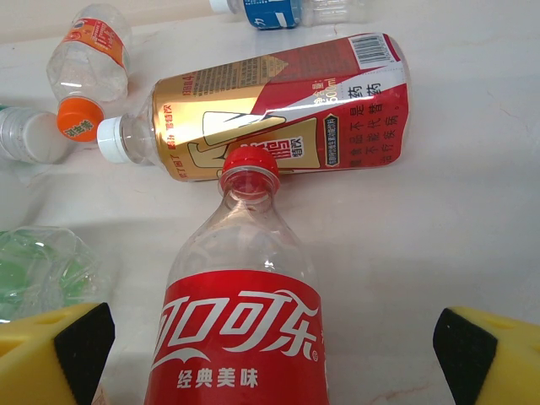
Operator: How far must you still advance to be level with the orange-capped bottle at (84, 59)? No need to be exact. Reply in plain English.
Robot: Roughly 21 centimeters.
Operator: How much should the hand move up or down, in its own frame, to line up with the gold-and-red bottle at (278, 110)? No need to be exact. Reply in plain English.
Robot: Shift 4 centimeters up.
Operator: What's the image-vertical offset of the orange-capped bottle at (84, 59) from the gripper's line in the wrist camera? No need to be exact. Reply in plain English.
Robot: Approximately 6 centimeters up.
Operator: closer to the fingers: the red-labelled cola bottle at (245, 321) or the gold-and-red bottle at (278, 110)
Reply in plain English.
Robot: The nearer one: the red-labelled cola bottle.
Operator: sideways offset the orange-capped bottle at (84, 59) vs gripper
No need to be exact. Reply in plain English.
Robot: 15 centimeters to the left, more or less.
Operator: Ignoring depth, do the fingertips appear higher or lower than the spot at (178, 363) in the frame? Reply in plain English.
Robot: The fingertips are higher in the frame.
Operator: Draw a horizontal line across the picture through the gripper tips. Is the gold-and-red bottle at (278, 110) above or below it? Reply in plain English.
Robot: In the picture, the gold-and-red bottle at (278, 110) is above the gripper tips.
